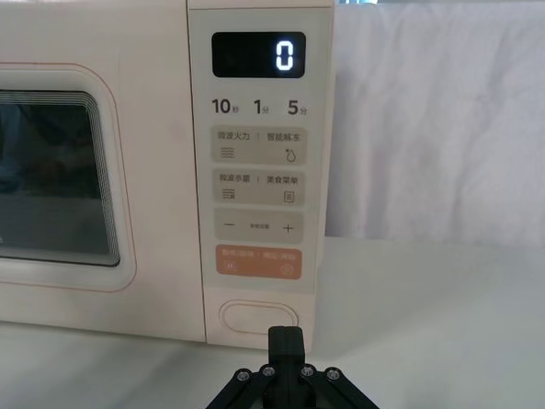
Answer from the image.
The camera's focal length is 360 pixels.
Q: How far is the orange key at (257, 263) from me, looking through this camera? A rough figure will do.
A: 25 cm
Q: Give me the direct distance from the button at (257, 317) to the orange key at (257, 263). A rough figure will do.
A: 5 cm
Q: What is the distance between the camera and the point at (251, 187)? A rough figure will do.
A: 23 cm
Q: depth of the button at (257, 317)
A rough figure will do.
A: 27 cm
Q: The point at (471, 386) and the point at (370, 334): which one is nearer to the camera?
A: The point at (471, 386)
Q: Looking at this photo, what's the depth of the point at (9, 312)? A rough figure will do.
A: 30 cm
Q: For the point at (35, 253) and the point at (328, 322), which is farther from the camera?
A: The point at (328, 322)
